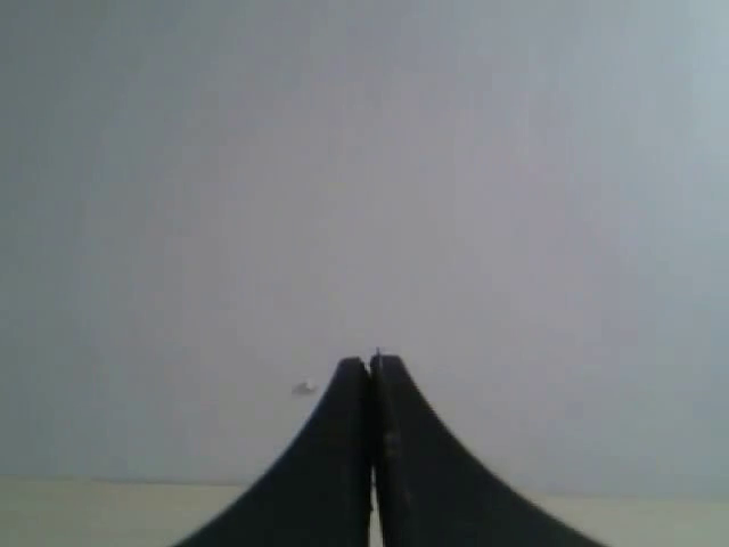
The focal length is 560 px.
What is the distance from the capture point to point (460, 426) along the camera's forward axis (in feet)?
1.762

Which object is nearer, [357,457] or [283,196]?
[357,457]

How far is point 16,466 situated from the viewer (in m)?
0.531

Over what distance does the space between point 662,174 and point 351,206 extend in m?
0.285

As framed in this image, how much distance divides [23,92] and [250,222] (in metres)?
0.214

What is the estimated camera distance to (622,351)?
20.95 inches

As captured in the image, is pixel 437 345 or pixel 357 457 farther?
pixel 437 345

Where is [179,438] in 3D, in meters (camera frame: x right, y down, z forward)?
(-0.173, 0.179, 0.534)

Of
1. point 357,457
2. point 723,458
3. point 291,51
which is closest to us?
point 357,457

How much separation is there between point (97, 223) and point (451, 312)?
32.7 cm

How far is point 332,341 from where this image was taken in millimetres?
522

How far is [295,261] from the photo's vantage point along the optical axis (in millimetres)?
508

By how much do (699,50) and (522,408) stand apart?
36.0 cm

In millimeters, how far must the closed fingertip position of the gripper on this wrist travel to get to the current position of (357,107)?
399

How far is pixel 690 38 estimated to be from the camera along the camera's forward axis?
50.0 cm

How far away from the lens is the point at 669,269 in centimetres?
52.6

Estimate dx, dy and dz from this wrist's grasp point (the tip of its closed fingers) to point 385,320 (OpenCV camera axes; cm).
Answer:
(2.0, 3.6, 40.0)

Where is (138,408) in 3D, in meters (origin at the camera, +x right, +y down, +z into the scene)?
(-0.209, 0.149, 0.527)

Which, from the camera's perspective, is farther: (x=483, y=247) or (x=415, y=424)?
(x=483, y=247)

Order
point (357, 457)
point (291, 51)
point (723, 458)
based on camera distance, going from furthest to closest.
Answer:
1. point (723, 458)
2. point (291, 51)
3. point (357, 457)

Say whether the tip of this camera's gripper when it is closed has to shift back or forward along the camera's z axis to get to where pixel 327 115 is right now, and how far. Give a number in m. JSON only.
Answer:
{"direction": "forward", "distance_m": 0.368}

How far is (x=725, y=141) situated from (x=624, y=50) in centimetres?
12.6

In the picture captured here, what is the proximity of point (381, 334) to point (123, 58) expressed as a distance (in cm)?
32.6

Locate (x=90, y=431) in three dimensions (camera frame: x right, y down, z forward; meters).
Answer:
(-0.254, 0.171, 0.529)

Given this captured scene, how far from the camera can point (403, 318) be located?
0.520 meters

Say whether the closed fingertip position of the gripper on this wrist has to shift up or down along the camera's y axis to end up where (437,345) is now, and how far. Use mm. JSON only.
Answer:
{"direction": "down", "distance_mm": 60}

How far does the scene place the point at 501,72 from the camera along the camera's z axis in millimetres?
489
